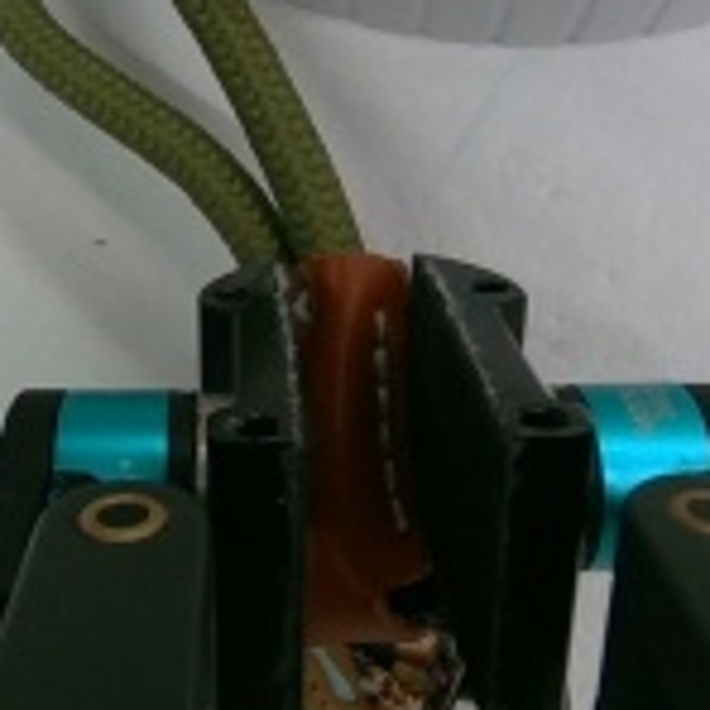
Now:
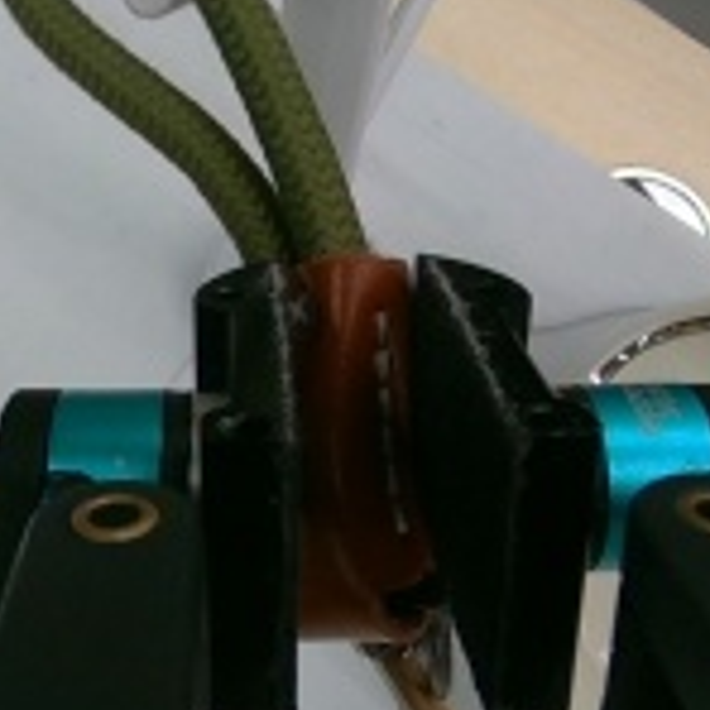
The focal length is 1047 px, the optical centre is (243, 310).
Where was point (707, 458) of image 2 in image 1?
on the gripper
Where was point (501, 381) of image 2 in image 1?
on the gripper
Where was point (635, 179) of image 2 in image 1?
out of view
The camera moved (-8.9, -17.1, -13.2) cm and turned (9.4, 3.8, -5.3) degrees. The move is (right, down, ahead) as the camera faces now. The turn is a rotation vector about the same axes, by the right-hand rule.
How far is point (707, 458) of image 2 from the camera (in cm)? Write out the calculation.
Match in image 1: it moves with the camera, so can't triangulate
Depth by eye ≈ 8.2 cm
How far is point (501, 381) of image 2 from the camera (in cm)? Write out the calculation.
Match in image 1: it moves with the camera, so can't triangulate
Depth by eye ≈ 8.4 cm
